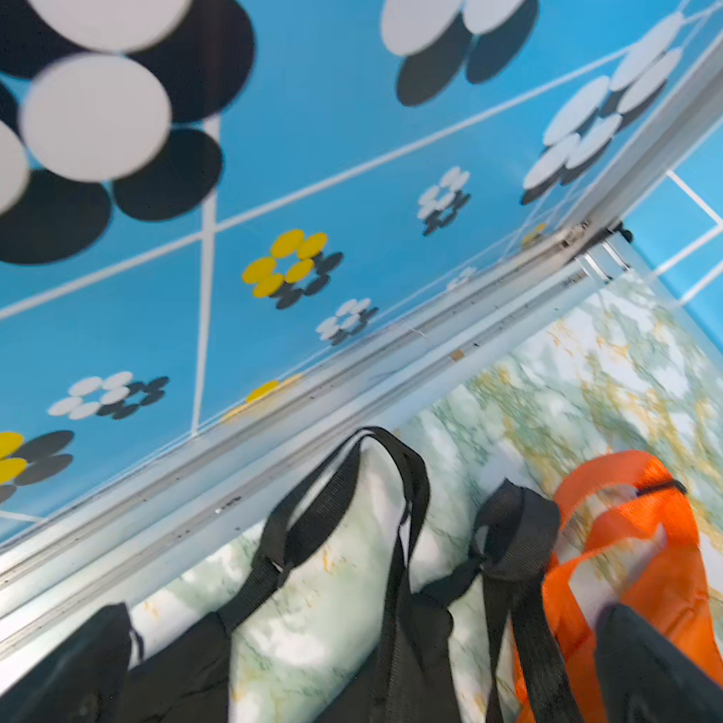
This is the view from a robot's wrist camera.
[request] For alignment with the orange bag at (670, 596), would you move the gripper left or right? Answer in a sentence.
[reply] The lateral correction needed for the orange bag at (670, 596) is to the right.
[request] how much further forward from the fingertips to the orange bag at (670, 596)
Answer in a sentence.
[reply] Looking down the gripper's axis, the fingertips are behind the orange bag at (670, 596) by 153 millimetres.
